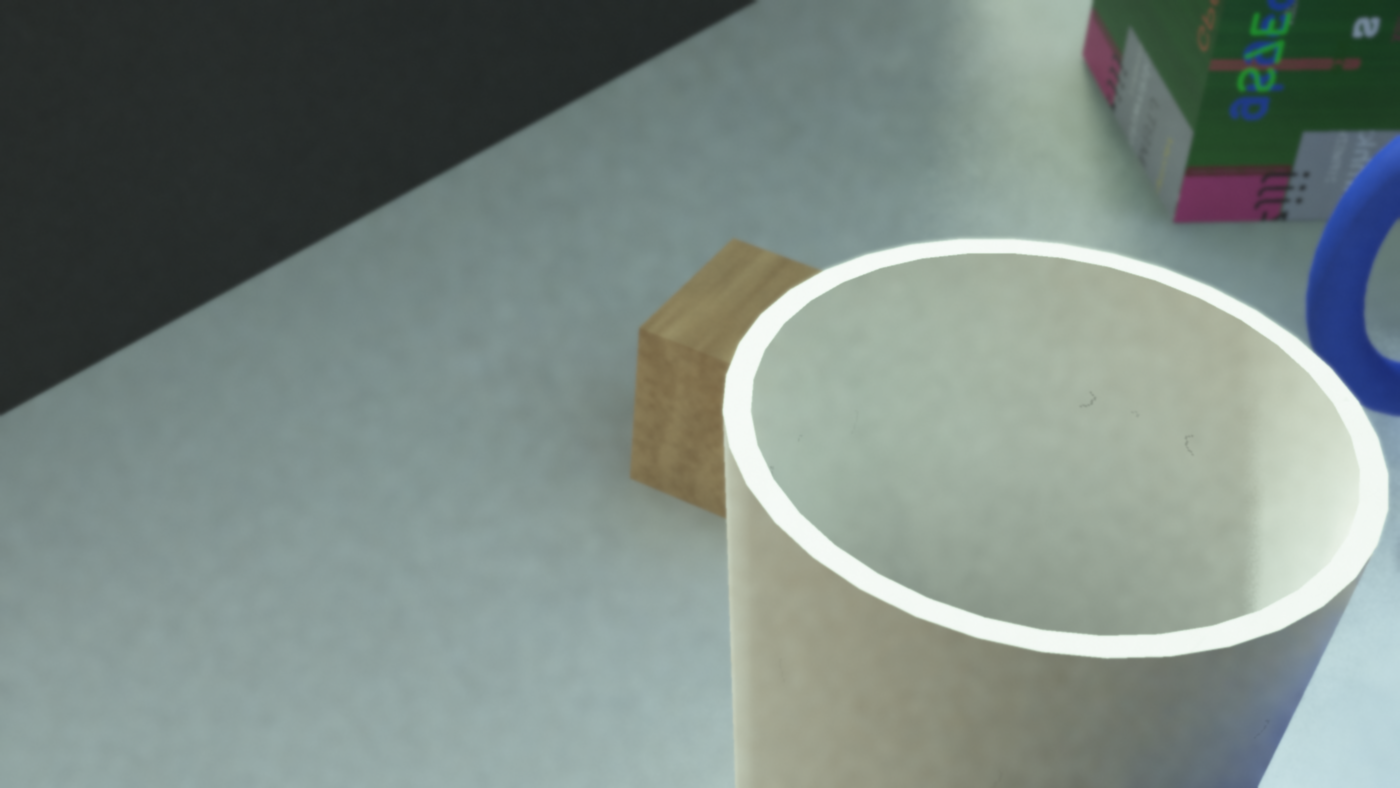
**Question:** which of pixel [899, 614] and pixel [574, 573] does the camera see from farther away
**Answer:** pixel [574, 573]

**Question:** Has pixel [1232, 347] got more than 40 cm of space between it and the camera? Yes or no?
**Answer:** No

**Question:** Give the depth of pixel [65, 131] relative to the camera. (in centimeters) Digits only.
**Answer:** 38.8

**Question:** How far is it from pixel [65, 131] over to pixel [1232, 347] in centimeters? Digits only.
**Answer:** 21.9

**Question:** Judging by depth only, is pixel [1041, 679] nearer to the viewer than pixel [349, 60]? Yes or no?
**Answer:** Yes

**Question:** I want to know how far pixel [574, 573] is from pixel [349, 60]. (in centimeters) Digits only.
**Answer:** 12.3

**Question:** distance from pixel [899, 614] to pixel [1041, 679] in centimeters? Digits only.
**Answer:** 1.5

